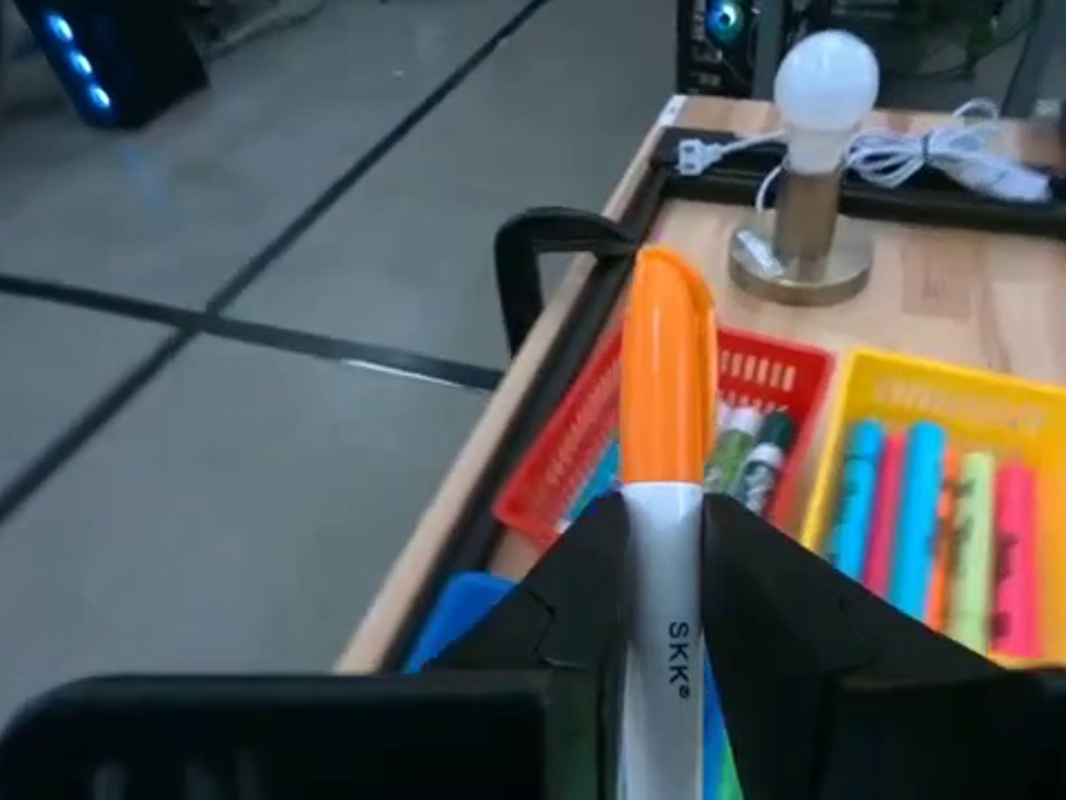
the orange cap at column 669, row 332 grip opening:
1.4 cm
